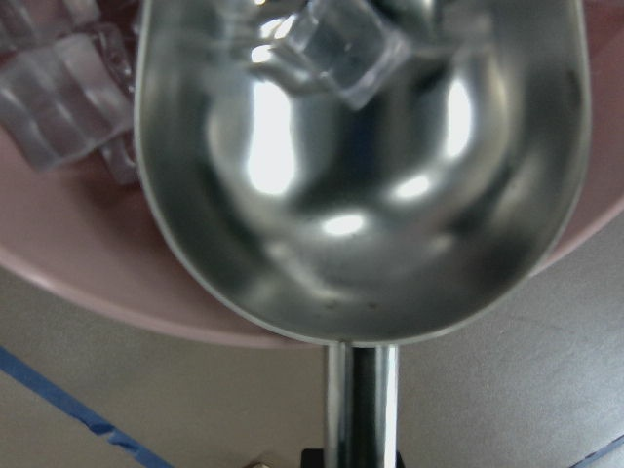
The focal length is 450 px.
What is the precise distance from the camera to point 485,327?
25.9 centimetres

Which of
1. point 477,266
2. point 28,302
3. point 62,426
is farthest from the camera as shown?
point 62,426

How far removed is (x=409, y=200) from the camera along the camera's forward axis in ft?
0.375

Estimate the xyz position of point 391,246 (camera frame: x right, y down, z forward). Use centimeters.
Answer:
(1.9, 0.3, 11.1)

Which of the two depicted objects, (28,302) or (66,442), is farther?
(66,442)

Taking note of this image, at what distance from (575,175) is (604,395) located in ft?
0.923

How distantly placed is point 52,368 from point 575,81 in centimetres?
23.6

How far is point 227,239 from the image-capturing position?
10.8cm

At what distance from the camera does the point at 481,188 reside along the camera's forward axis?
0.365ft

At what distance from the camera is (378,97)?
0.119 m

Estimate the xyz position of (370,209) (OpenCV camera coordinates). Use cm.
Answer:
(1.5, -0.6, 11.5)

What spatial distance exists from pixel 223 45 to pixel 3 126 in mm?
54

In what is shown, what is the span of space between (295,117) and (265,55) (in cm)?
1.8

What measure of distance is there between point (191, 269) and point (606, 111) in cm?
11.8

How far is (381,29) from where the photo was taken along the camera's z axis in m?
0.116

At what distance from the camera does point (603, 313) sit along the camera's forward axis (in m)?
0.276

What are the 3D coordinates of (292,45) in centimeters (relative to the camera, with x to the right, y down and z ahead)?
(-0.5, -4.8, 11.6)

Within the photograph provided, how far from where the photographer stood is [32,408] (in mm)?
220

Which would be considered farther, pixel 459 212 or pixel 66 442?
pixel 66 442

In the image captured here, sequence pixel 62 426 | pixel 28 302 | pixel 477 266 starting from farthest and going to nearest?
pixel 62 426
pixel 28 302
pixel 477 266

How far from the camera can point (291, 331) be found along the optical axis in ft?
0.325

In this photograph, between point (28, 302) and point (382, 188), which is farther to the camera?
point (28, 302)

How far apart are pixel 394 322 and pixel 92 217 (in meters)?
0.079
